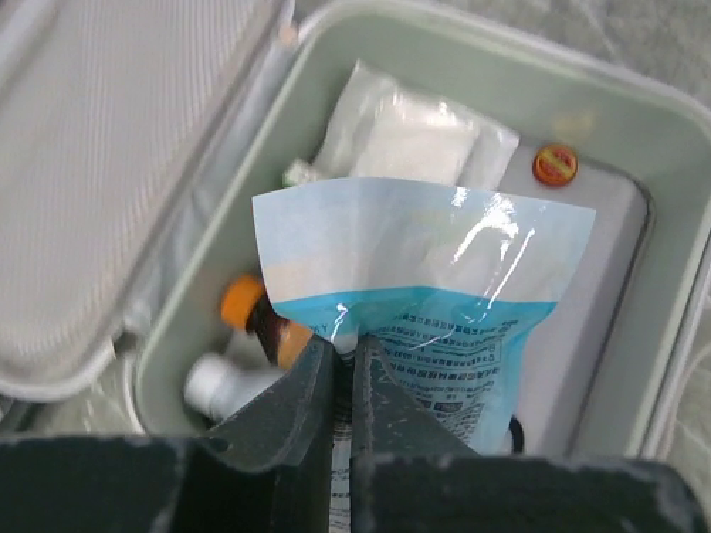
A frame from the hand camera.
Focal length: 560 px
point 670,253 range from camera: 0.273 m
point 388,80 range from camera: 0.341 m
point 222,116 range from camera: 0.269 m
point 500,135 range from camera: 0.334 m
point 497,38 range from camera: 0.279 m
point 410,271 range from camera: 0.142 m
